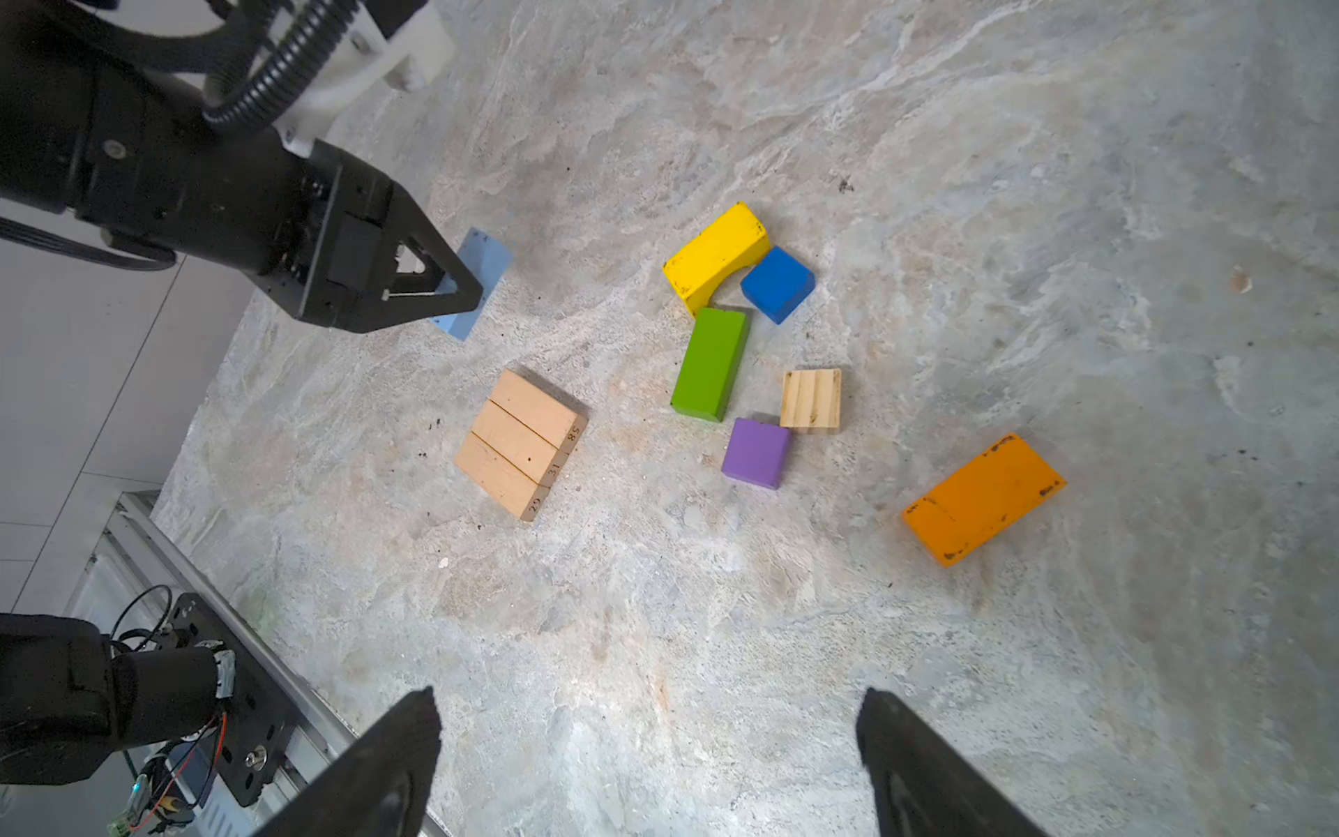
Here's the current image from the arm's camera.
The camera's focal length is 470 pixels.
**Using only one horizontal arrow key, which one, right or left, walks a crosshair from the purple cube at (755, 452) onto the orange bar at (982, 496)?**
right

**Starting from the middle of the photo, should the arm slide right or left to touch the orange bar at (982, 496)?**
right

